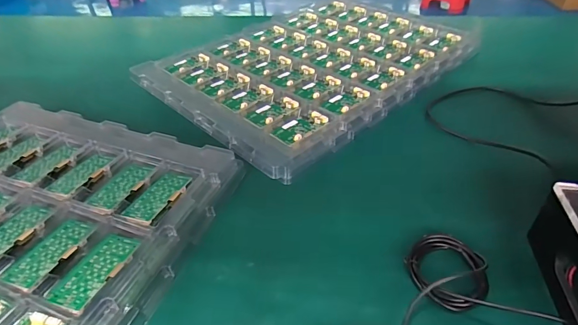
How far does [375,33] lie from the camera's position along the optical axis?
2.898 feet

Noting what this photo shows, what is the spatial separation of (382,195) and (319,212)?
0.096 metres

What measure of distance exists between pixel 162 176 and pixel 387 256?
0.324m

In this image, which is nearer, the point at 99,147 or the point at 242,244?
the point at 242,244

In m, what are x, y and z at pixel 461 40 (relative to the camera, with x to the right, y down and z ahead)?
(0.389, -0.275, 0.821)

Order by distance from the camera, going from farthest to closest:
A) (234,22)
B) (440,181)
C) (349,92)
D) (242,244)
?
(234,22) > (349,92) > (440,181) > (242,244)

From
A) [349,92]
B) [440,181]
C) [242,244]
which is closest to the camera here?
[242,244]

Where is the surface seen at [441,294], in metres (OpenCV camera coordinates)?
(0.167, 0.144, 0.398)

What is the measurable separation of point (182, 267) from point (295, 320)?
145 millimetres

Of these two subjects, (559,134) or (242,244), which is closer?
(242,244)

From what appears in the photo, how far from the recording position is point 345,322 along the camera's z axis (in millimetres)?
405

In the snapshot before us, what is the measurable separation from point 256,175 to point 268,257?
147 mm

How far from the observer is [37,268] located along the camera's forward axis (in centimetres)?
39.8

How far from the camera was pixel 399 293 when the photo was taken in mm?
411

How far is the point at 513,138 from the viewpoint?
603 millimetres

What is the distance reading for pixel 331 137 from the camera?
1.929 feet

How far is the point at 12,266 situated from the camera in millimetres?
407

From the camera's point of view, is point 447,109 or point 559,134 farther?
point 447,109

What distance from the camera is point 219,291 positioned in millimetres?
423

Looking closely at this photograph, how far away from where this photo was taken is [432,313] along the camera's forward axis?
387 mm

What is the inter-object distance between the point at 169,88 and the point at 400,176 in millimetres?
455

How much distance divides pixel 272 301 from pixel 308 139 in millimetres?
256

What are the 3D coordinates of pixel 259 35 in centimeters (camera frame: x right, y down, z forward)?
(-7.3, -31.2, 89.5)
